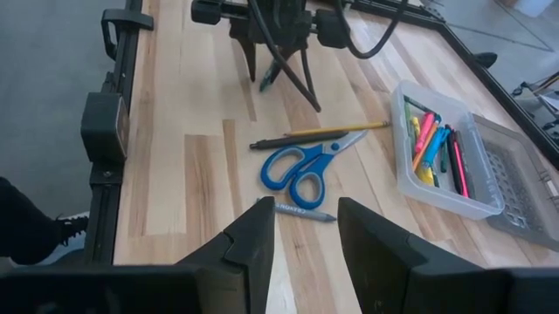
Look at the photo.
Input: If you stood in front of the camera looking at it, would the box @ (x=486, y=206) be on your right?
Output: No
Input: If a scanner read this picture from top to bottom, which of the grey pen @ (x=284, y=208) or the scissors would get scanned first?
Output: The scissors
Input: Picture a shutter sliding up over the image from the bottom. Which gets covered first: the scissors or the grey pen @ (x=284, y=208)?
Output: The grey pen
